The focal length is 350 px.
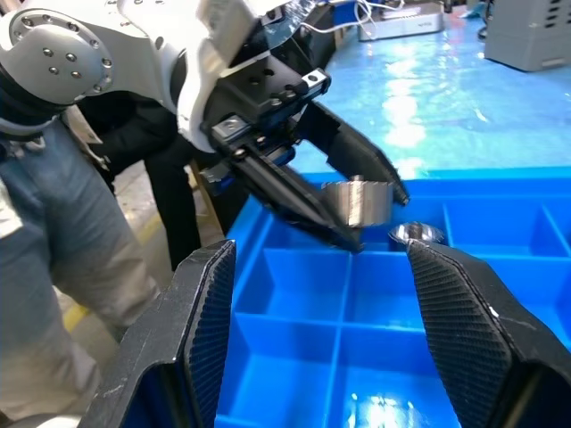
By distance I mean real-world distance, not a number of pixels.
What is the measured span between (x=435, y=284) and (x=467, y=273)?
0.013 m

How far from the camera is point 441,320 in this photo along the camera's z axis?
8.4 cm

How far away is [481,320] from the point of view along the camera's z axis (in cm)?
6.7

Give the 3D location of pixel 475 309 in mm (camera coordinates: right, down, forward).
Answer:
(39, 19, 69)

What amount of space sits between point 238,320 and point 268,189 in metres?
0.074

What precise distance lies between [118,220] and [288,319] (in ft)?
2.293

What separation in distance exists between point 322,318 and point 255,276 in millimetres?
47

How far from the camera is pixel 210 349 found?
7.2cm

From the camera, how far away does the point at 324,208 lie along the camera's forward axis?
150 millimetres

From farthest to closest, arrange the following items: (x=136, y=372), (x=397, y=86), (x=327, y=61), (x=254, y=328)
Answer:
(x=327, y=61) > (x=397, y=86) > (x=254, y=328) > (x=136, y=372)

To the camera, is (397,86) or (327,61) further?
(327,61)

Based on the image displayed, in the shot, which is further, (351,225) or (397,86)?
(397,86)

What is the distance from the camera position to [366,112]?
501mm

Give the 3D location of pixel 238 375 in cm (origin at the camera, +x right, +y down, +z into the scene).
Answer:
(-2.2, 8.4, 18.2)

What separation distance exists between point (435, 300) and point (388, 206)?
0.077 meters

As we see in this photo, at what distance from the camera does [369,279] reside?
204 mm

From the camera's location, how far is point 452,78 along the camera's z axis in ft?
1.839

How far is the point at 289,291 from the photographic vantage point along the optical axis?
0.731 ft

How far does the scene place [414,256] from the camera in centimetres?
10.2

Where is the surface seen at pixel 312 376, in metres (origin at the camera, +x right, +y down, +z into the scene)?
(0.016, 0.082, 0.178)

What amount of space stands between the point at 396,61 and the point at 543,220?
0.599 metres

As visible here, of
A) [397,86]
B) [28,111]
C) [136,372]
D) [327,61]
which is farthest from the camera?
[327,61]

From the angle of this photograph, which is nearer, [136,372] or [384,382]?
[136,372]
